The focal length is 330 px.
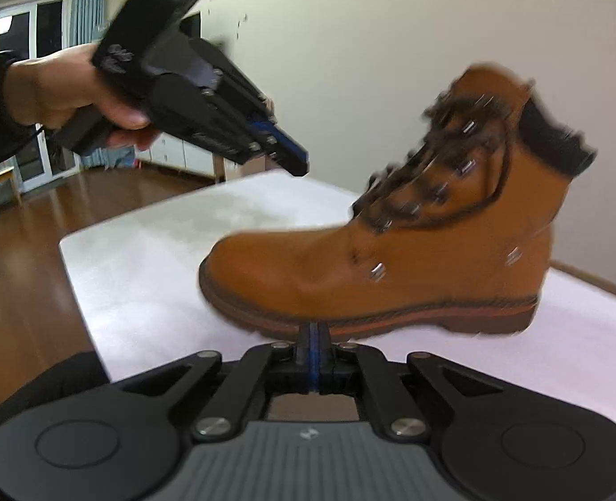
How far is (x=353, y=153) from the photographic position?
80.18 inches

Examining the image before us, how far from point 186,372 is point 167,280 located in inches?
9.75

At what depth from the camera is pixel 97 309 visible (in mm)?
252

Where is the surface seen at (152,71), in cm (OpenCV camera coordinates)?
(-10.3, -11.9, 17.9)

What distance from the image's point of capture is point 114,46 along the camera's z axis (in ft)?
0.520

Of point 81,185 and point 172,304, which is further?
point 81,185

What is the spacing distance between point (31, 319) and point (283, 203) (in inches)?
64.30

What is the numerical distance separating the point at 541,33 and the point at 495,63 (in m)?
0.321

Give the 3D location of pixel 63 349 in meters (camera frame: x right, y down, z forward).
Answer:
(-1.046, 0.413, 1.084)

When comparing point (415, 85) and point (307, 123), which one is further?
point (307, 123)

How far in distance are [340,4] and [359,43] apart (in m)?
0.287

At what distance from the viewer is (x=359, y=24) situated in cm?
158.3

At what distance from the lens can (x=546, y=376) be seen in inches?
6.93

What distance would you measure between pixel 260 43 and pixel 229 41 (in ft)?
1.057

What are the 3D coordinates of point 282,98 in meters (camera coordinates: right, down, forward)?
(-0.179, -1.053, 2.135)

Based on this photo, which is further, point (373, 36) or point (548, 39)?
point (373, 36)

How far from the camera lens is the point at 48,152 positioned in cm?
308.5

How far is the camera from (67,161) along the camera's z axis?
3.295 metres

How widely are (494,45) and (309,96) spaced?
1202mm

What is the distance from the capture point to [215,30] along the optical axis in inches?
84.02

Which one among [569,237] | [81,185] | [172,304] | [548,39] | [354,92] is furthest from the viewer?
[81,185]

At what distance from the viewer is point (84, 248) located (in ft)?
1.145

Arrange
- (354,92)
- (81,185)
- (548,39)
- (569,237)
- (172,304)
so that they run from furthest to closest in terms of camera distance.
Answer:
(81,185), (354,92), (569,237), (548,39), (172,304)
